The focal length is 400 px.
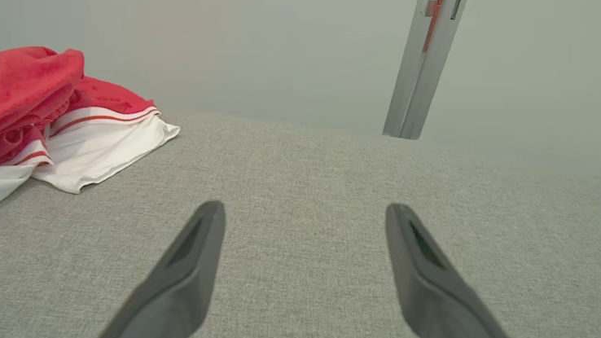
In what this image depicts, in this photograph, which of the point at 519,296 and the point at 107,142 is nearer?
the point at 519,296

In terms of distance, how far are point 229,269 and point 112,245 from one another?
3.07 inches

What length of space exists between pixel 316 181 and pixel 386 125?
18.63 inches

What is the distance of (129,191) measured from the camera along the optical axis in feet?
0.985

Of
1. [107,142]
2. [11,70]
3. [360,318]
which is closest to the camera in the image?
[360,318]

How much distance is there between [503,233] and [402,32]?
1.563 feet

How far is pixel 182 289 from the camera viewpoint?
76 mm

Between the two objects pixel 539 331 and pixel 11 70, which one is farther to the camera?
pixel 11 70

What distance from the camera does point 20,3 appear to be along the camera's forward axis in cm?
68.0

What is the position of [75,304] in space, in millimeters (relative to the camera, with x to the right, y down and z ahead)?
(-124, 74, 210)

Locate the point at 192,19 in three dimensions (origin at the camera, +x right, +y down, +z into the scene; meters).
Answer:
(-0.186, -0.256, 0.692)

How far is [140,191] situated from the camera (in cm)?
30.1

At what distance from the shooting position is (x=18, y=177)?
11.02 inches

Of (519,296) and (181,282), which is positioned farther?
(519,296)

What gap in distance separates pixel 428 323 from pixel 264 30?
0.684 meters

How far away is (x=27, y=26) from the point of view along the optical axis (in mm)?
700

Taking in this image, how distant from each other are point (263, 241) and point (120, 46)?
0.601m

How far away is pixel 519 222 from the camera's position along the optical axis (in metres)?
0.332

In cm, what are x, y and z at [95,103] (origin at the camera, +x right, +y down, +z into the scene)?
(-19.4, -6.2, 37.5)

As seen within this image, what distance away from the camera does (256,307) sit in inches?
8.80

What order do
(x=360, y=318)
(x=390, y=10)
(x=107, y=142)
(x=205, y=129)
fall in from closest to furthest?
(x=360, y=318) → (x=107, y=142) → (x=205, y=129) → (x=390, y=10)

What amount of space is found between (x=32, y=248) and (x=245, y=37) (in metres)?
0.548

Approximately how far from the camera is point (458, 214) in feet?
1.077
